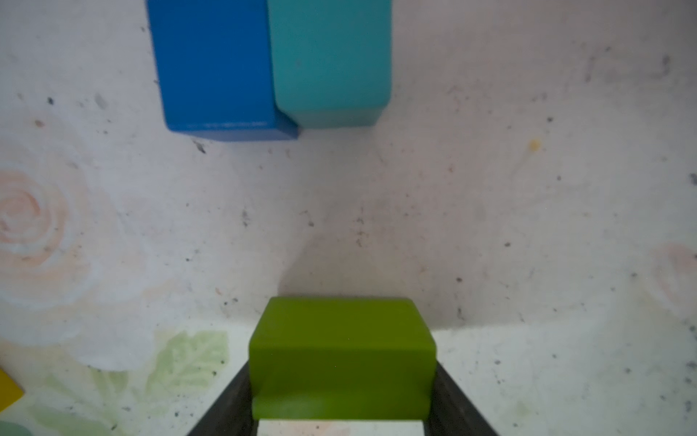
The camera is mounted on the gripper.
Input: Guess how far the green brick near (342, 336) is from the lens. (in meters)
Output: 0.080 m
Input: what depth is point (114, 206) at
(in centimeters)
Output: 10.1 cm
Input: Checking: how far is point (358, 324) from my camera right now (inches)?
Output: 3.4 in
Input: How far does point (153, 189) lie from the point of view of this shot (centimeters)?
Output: 9.9 cm
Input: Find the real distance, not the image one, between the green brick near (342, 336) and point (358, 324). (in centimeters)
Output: 0.9 cm
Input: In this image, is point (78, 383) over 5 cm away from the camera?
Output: yes
